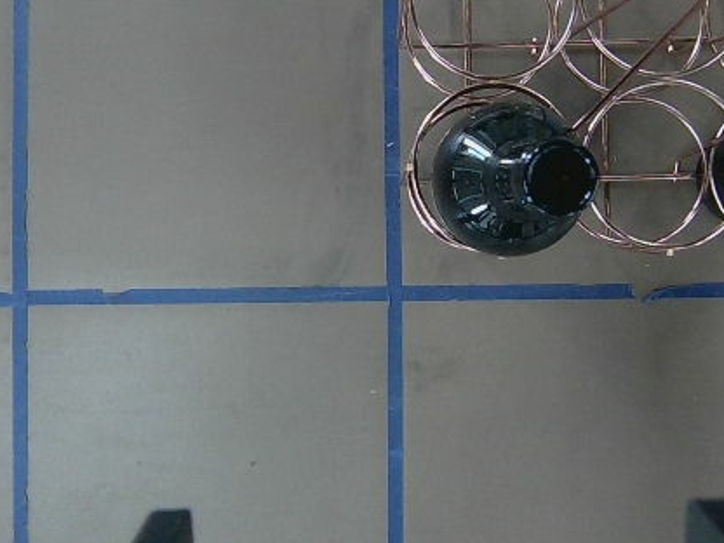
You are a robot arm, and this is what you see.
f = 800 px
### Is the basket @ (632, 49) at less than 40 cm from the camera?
nope

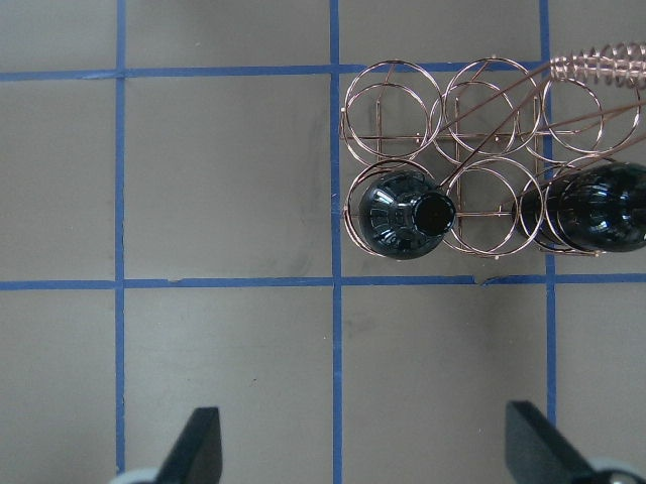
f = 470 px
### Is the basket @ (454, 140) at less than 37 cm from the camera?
nope

